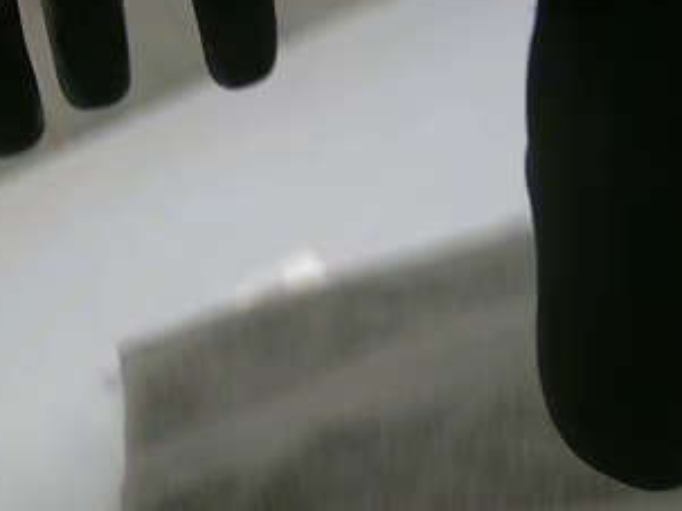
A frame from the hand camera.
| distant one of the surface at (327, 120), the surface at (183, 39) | The surface at (183, 39) |
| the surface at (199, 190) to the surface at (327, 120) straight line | 10.5 centimeters |
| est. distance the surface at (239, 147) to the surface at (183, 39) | 16.0 centimeters |
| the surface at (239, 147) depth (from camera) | 60.1 centimeters |
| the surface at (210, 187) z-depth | 55.8 centimeters |
